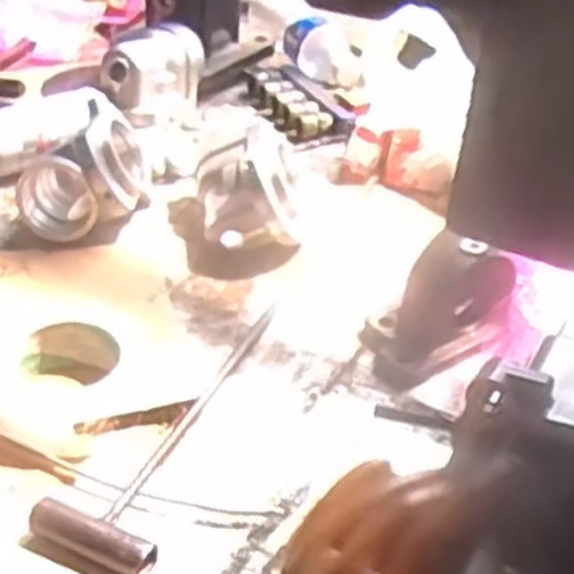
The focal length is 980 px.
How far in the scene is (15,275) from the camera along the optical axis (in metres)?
0.84

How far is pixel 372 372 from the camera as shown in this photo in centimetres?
77.3

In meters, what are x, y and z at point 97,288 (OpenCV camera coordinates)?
(-0.161, 0.002, 0.825)

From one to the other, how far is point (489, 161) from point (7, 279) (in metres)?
0.61

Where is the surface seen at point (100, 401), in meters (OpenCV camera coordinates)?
(-0.132, 0.081, 0.681)

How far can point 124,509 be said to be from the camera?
62.9cm

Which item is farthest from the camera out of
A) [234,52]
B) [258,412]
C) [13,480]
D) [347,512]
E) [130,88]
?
[234,52]

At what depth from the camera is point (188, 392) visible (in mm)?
711

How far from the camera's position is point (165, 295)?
2.725 ft

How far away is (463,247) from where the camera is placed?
2.498 ft

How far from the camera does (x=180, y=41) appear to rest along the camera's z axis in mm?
1053

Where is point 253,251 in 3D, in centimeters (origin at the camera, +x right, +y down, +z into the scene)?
(-3.1, -3.0, 87.4)

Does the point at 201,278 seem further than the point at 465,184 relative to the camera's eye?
Yes

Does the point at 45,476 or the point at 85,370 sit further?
the point at 85,370

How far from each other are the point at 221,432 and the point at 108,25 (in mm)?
738

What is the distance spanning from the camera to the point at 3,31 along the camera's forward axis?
3.805 ft

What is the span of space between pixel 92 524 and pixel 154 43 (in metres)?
0.59

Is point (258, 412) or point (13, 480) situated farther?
point (258, 412)

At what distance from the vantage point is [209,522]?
24.93 inches

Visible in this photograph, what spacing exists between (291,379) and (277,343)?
0.04 meters

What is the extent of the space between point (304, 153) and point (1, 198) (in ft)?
1.04

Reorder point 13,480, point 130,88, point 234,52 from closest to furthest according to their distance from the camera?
point 13,480 < point 130,88 < point 234,52

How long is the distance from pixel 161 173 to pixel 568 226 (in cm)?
70.1
